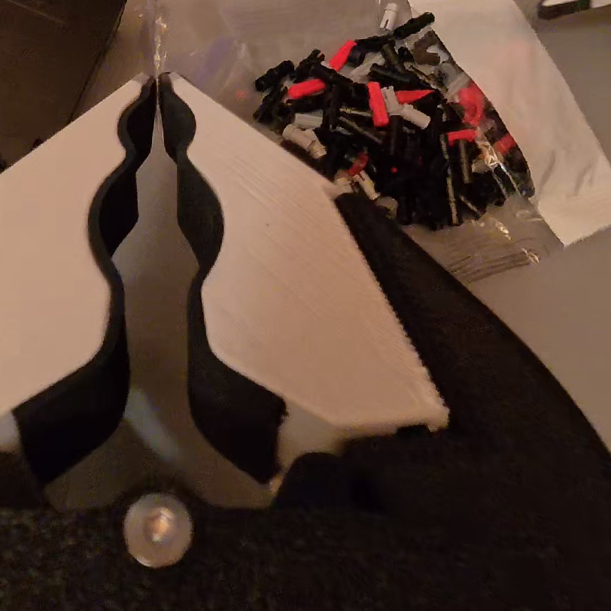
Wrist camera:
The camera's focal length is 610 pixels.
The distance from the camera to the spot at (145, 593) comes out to 2.2 inches.
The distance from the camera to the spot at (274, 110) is 7.6 inches.
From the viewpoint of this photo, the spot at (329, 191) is 3.9 inches away.
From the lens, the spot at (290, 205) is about 3.8 inches away.
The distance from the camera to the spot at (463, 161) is 8.4 inches.
